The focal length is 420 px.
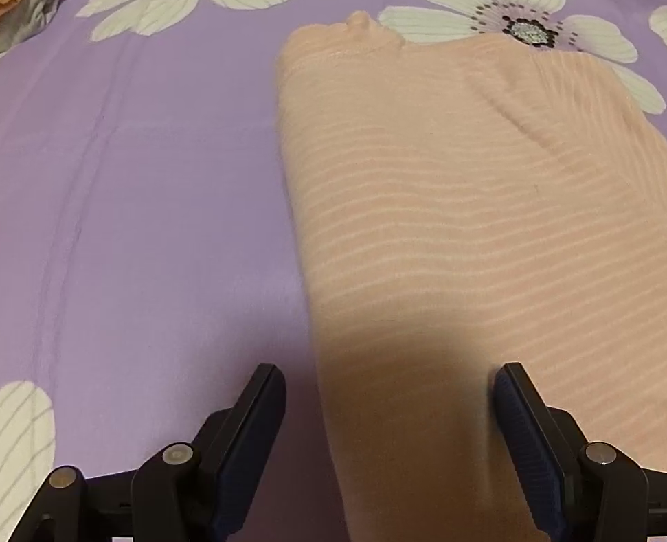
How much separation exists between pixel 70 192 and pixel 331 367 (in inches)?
6.60

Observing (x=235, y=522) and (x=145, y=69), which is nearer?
(x=235, y=522)

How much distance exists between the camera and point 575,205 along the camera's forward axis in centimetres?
14.3

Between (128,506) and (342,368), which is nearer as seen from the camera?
(128,506)

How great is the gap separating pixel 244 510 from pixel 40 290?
14.5 cm

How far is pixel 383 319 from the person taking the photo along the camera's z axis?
11.6 centimetres

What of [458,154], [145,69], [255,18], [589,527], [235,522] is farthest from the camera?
[255,18]

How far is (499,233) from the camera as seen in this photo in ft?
0.450

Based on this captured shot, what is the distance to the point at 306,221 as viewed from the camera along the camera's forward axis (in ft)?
0.457

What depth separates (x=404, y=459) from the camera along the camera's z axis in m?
0.100

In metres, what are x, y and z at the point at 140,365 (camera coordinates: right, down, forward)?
(-0.074, 0.035, 0.146)

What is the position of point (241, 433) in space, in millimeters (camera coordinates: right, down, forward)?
(-21, 35, 86)

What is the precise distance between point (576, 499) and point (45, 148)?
11.20 inches

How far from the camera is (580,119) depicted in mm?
167

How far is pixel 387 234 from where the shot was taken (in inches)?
5.01

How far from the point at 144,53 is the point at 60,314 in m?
0.188

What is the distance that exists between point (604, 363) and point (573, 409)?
0.78 inches

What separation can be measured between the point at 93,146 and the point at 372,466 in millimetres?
212

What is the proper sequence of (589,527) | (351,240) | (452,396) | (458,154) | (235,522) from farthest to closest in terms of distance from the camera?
(458,154)
(351,240)
(452,396)
(235,522)
(589,527)

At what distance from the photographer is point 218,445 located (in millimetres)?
81

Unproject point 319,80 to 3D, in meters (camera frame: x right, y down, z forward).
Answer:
(-0.008, -0.080, 0.166)

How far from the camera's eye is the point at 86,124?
21.1 cm
